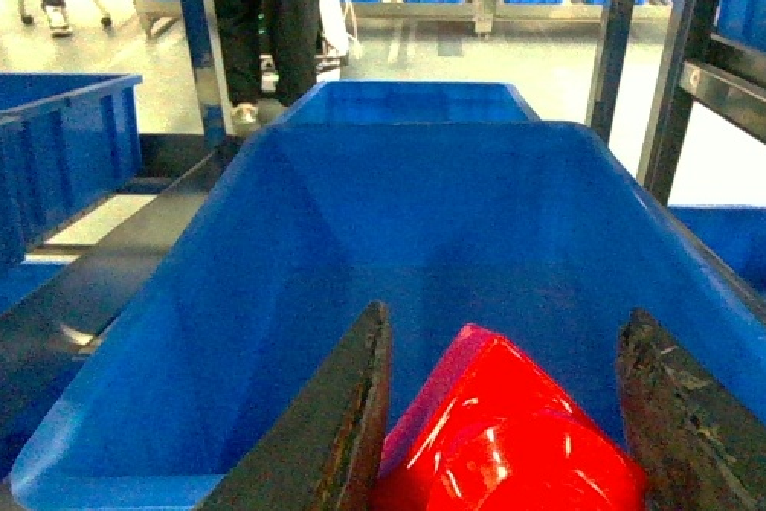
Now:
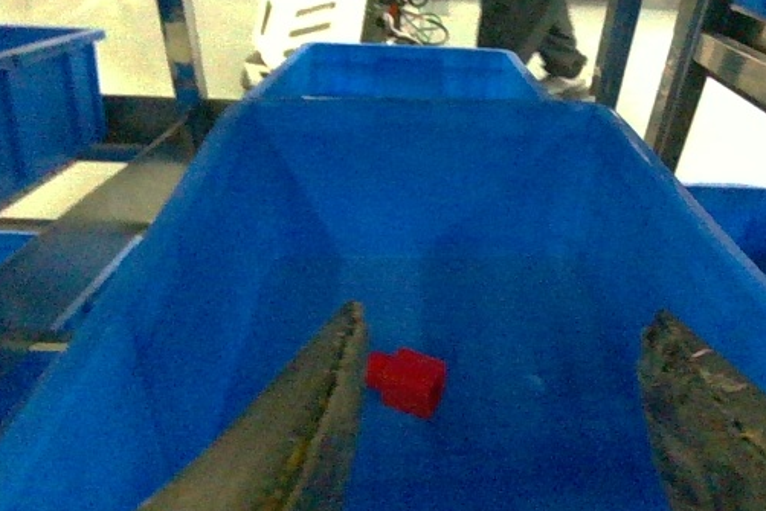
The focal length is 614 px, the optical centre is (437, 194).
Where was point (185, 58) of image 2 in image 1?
[213, 99]
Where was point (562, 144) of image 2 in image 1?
[547, 160]
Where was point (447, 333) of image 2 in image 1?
[446, 329]
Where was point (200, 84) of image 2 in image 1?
[227, 122]
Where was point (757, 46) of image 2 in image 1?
[738, 73]
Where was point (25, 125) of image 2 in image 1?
[72, 160]
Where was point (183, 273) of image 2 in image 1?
[214, 264]
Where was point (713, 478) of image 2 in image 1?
on the gripper
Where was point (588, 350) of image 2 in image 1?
[572, 342]
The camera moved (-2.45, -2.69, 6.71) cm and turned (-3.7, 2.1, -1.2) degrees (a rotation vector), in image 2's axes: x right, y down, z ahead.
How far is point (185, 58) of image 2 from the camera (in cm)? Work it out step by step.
Match in image 1: (213, 99)
Lens distortion: small
With the camera's turn undone = (213, 99) rotated by (3.7, -2.1, 1.2) degrees = (187, 51)
Disparity in y = 51 - 58 = -7 px, too small to triangulate
Depth by eye ≈ 92.5 cm
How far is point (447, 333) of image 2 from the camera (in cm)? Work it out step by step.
Match in image 1: (446, 329)
Lens distortion: small
With the camera's turn undone = (446, 329) rotated by (3.7, -2.1, 1.2) degrees = (421, 288)
Disparity in y = 288 - 333 = -45 px
Pixels from centre = 288 - 194 = 94 px
Depth = (focal length × move down - pixels from centre × move ahead) / disparity = (614 × (-2.69) - 94 × 6.71) / (-45) = (-1651.66 - 630.74) / (-45) = -2282.4 / (-45) = 50.7 cm
